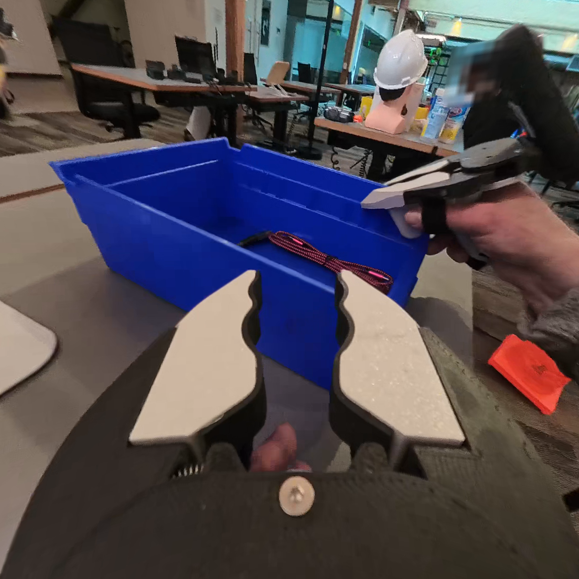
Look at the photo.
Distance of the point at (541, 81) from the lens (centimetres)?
~20.5 cm
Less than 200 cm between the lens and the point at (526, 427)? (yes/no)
yes
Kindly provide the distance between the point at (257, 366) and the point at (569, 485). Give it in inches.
~57.6 in
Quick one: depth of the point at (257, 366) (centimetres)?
~7.8 cm
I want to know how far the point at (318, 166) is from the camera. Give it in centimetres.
~33.9 cm
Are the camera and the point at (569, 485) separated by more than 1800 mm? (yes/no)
no
